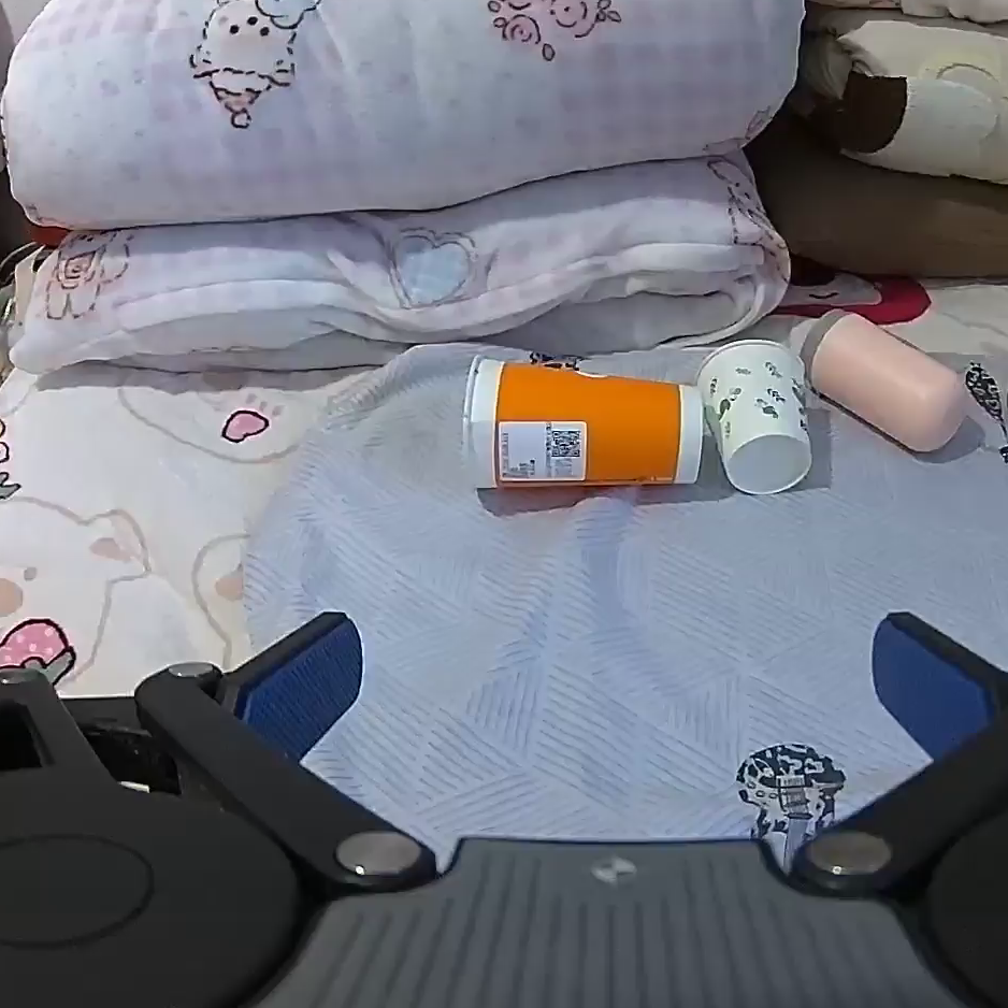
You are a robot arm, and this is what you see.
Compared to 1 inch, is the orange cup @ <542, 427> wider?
yes
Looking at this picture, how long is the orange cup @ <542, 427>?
5.4 inches
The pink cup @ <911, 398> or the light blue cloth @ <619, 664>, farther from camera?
the pink cup
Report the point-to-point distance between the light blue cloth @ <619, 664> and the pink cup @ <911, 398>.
10.3 inches
